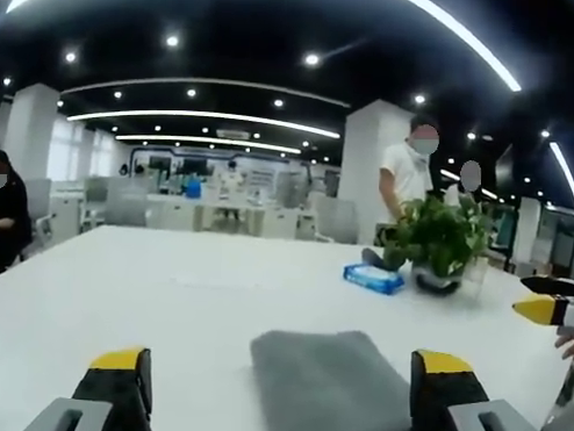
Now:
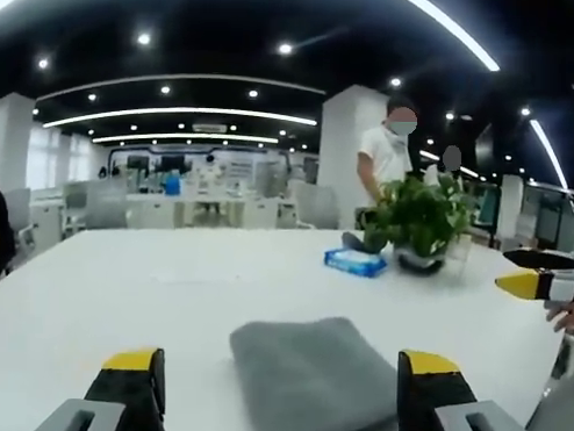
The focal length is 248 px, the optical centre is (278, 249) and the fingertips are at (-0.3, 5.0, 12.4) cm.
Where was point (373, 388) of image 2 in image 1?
[388, 402]
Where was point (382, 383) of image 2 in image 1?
[397, 398]
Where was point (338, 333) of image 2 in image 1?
[356, 347]
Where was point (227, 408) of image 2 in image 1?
[244, 414]
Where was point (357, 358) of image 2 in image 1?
[374, 372]
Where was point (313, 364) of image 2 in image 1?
[331, 375]
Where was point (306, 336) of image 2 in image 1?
[325, 347]
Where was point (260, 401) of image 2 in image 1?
[278, 408]
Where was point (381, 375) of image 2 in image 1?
[396, 390]
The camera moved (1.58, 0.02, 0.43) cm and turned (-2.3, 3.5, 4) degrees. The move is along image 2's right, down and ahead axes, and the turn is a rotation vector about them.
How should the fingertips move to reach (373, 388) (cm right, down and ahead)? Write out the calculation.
Same point in image 1: (388, 402)
Lens distortion: too large to triangulate
Depth ≈ 22.3 cm
Right of the camera ≈ 10.3 cm
Down from the camera ≈ 15.1 cm
Offset = (right, down, depth) - fingertips = (10.3, 15.1, 22.3) - (-0.3, 5.0, 12.4) = (10.6, 10.1, 9.9) cm
Would the fingertips close on that exact spot? no
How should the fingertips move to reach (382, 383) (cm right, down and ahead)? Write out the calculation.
Same point in image 1: (397, 398)
Lens distortion: too large to triangulate
Depth ≈ 22.9 cm
Right of the camera ≈ 11.6 cm
Down from the camera ≈ 15.0 cm
Offset = (right, down, depth) - fingertips = (11.6, 15.0, 22.9) - (-0.3, 5.0, 12.4) = (11.9, 10.0, 10.5) cm
Would the fingertips close on that exact spot? no
